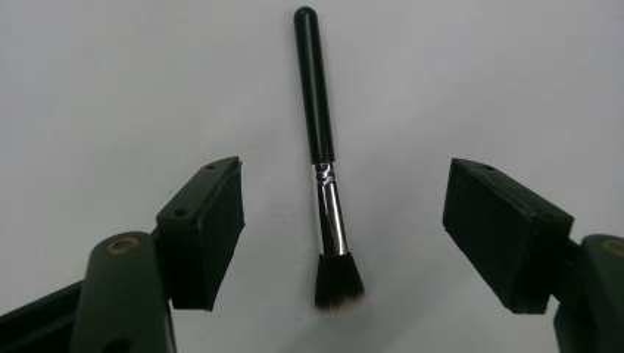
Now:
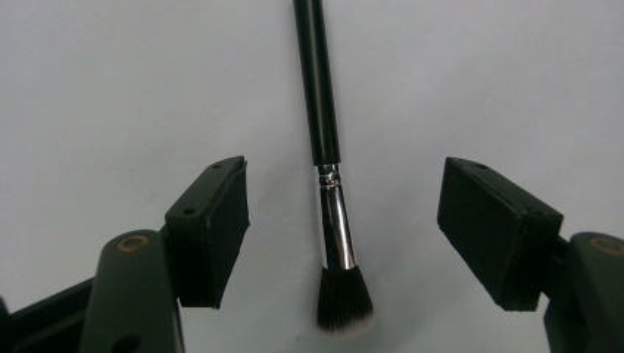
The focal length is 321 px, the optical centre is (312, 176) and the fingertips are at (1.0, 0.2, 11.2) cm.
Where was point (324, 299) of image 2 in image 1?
[321, 282]
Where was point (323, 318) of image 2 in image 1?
[319, 299]
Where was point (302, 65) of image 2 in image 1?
[301, 76]
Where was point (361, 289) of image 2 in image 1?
[353, 272]
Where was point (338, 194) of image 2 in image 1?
[333, 189]
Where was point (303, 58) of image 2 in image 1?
[302, 70]
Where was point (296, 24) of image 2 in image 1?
[296, 40]
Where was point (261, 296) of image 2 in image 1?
[263, 281]
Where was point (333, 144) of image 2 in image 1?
[328, 145]
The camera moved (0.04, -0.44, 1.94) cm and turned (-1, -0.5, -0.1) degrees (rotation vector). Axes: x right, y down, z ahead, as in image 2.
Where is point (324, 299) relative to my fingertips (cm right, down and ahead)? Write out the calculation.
In image 1: (321, 282)
Lens distortion: small
Corrected for the turn = (321, 282) rotated by (1, 0.5, 0.1) degrees = (324, 276)
Disparity in y = 276 - 299 = -23 px
Pixels from centre = 276 - 176 = 100 px
Depth = (focal length · move down - pixels from centre · move ahead) / disparity = (321 · (-0.44) - 100 · 1.94) / (-23) = (-141.24 - 194) / (-23) = -335.24 / (-23) = 14.6 cm
Right of the camera = (x - centre x) · depth / focal length = (324 - 312) · 14.6 / 321 = 0.5 cm
Down from the camera = (y - centre y) · depth / focal length = (299 - 176) · 14.6 / 321 = 5.6 cm
Offset = (right, down, depth) - fingertips = (0.5, 5.6, 14.6) - (1.0, 0.2, 11.2) = (-0.5, 5.4, 3.4) cm
If I closed now, would that point be between the fingertips? no
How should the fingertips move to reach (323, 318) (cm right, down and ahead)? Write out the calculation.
In image 1: (319, 299)
Lens distortion: small
Corrected for the turn = (319, 299) rotated by (1, 0.5, 0.1) degrees = (322, 293)
Disparity in y = 293 - 318 = -25 px
Pixels from centre = 293 - 176 = 117 px
Depth = (focal length · move down - pixels from centre · move ahead) / disparity = (321 · (-0.44) - 117 · 1.94) / (-25) = (-141.24 - 226.98) / (-25) = -368.22 / (-25) = 14.7 cm
Right of the camera = (x - centre x) · depth / focal length = (323 - 312) · 14.7 / 321 = 0.5 cm
Down from the camera = (y - centre y) · depth / focal length = (318 - 176) · 14.7 / 321 = 6.5 cm
Offset = (right, down, depth) - fingertips = (0.5, 6.5, 14.7) - (1.0, 0.2, 11.2) = (-0.5, 6.3, 3.5) cm
If I closed now, would that point be between the fingertips? no
